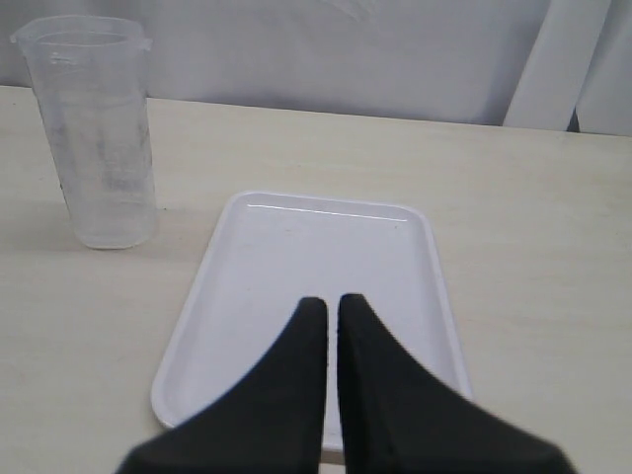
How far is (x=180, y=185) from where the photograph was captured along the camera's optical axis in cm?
51.3

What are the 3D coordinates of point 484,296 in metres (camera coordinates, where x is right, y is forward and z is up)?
(0.142, 0.411, -0.067)

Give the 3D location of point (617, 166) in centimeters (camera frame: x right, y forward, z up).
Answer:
(39.9, 64.7, 6.7)

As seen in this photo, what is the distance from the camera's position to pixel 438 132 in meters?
0.69

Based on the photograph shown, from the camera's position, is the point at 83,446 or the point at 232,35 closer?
the point at 83,446

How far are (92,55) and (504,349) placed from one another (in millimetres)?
355

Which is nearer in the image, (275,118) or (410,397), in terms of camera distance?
(410,397)

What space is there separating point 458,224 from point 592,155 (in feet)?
0.98

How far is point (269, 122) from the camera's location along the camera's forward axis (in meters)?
0.67

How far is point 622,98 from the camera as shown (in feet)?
2.21

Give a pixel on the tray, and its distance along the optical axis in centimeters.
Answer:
(316,247), 44.6 centimeters

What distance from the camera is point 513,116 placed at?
0.69m

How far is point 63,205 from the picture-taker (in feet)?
1.53

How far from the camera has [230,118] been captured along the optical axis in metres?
0.67

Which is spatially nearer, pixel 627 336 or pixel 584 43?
pixel 627 336

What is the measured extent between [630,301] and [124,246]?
0.44 meters

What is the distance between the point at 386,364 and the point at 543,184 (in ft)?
1.88

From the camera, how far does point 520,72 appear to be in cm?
68.9
